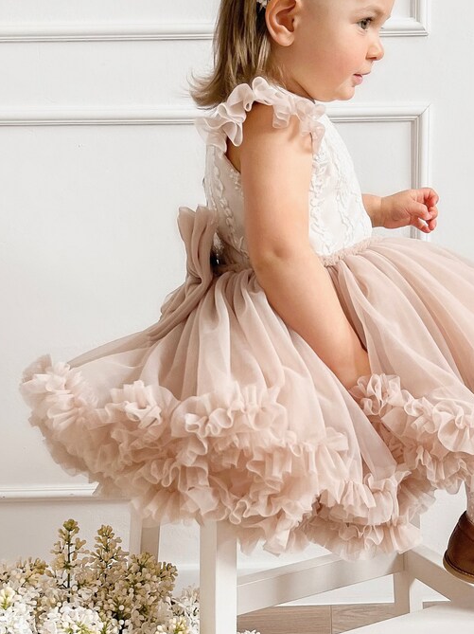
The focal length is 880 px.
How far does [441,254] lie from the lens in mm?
1052

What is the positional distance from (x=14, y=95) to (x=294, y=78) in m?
0.73

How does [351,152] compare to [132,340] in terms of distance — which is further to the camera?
[351,152]

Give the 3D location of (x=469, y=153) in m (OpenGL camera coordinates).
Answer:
(0.41, 0.29, -1.56)

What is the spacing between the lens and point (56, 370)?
90cm

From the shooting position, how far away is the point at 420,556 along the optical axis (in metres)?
1.25

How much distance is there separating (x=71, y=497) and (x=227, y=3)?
1.02m

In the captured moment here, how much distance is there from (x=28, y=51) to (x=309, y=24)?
74 cm

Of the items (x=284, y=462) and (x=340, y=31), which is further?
(x=340, y=31)

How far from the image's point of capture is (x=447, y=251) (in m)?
1.07

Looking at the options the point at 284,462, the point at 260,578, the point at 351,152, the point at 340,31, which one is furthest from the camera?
the point at 351,152

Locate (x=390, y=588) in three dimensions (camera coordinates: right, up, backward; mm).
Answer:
(306, -542, -1733)

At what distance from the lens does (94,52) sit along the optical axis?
5.02 feet

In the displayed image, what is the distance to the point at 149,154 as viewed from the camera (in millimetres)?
1560

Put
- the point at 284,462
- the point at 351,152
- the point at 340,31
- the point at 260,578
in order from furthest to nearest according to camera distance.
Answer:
the point at 351,152, the point at 260,578, the point at 340,31, the point at 284,462

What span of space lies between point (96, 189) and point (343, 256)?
2.29 ft

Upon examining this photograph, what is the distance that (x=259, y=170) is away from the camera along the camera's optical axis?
90 centimetres

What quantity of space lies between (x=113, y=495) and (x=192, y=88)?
54 centimetres

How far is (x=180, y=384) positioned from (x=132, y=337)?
14cm

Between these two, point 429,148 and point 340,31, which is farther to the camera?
point 429,148

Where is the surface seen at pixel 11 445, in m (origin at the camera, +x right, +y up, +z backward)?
(-0.42, -0.24, -1.67)

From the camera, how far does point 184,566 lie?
1.72 m

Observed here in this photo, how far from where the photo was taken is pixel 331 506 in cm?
85
